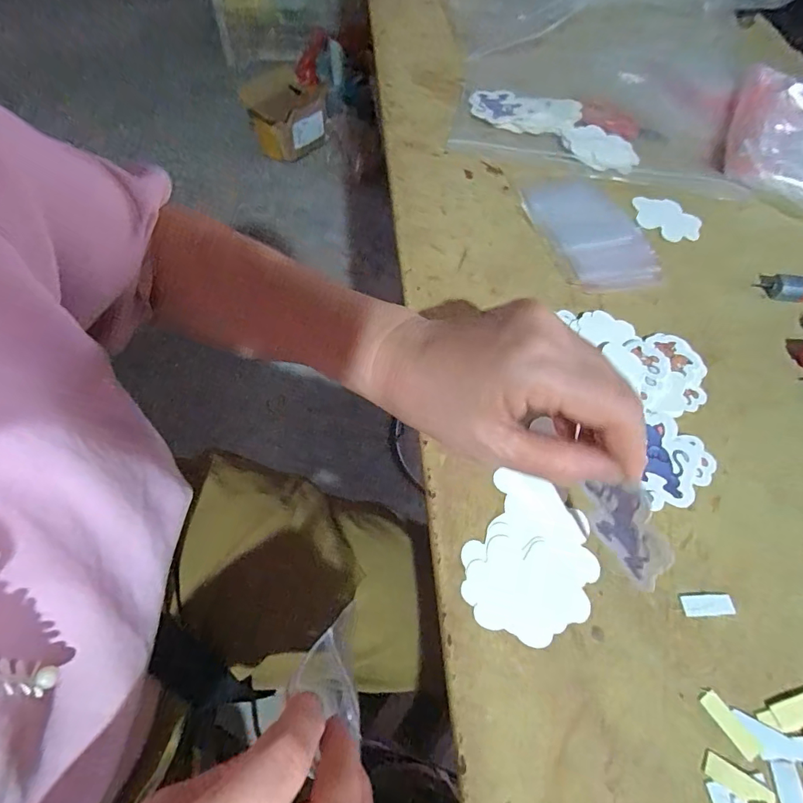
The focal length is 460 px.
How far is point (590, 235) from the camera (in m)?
0.394
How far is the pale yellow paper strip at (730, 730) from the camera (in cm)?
22.1
